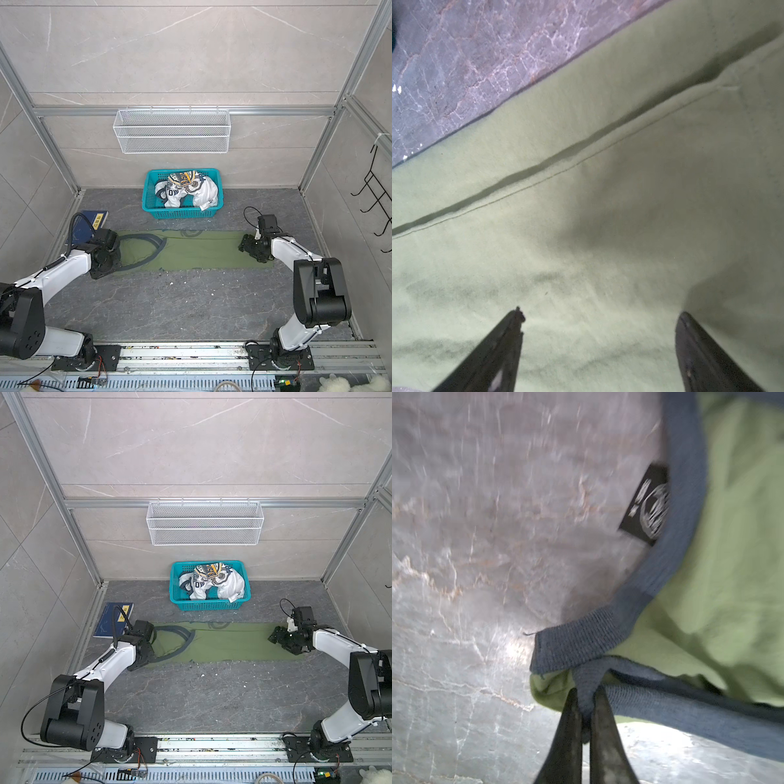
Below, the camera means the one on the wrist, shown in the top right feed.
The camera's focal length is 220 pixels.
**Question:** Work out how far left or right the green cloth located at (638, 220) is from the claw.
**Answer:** Close to 1.8 centimeters right.

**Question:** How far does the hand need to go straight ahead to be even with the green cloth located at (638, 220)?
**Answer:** I'd say 3.8 centimeters.

